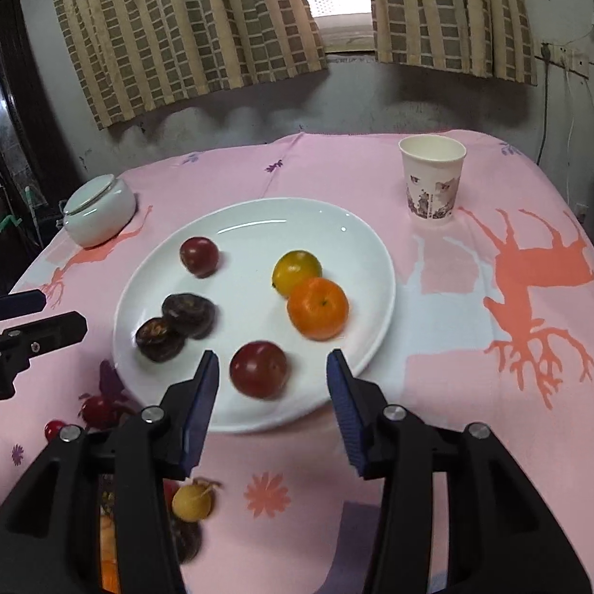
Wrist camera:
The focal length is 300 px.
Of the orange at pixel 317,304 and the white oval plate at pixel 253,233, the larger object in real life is the white oval plate.
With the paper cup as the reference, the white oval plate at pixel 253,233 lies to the left in the picture.
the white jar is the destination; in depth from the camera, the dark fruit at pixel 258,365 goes farther
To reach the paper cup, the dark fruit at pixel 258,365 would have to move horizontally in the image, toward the right.
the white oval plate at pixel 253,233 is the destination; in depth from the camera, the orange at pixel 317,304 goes farther
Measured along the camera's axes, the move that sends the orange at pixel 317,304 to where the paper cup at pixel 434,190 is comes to 12.7 cm to the right, 10.7 cm up and 3.9 cm forward.
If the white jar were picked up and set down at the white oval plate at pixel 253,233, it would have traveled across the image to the right.
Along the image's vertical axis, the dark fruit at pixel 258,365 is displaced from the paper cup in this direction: down.
